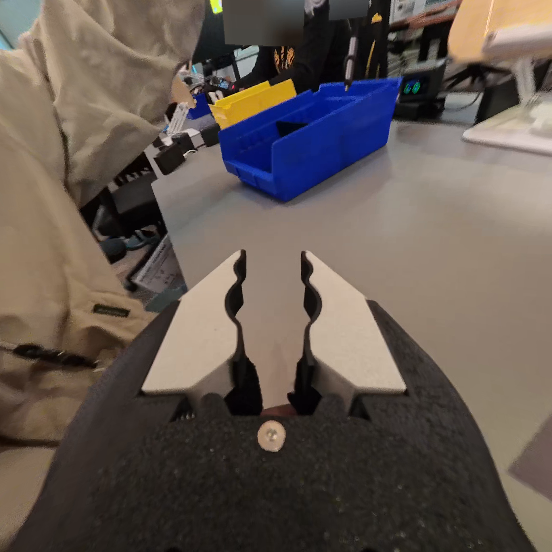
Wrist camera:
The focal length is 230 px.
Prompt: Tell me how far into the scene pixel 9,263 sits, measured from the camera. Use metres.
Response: 0.223 m

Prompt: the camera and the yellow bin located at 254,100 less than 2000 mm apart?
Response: yes

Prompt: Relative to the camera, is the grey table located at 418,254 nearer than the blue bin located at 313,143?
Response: yes

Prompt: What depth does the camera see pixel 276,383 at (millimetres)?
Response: 203 mm

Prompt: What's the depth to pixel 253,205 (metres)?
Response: 0.439 m

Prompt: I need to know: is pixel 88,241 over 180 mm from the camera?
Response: yes

